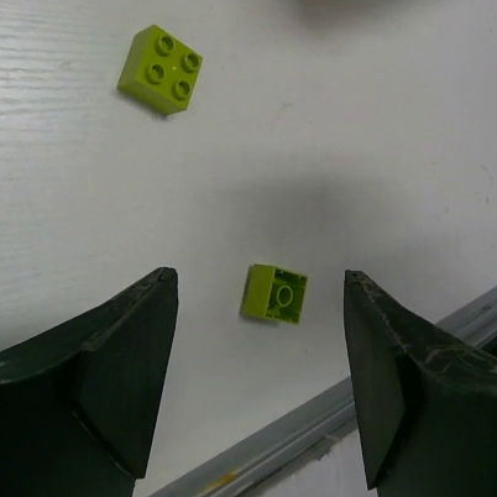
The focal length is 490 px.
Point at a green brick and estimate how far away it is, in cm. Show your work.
Position in the image: (163, 67)
Edge pixels: (144, 104), (177, 39)
Apparent size = √((177 − 144)² + (104 − 39)²) = 73 px
True size ≈ 3.7 cm
Distance from the camera = focal length × true size / apparent size = 490 × 3.7 / 73 = 24.8 cm
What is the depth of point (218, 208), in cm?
28.9
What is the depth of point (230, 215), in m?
0.295
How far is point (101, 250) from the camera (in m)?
0.239
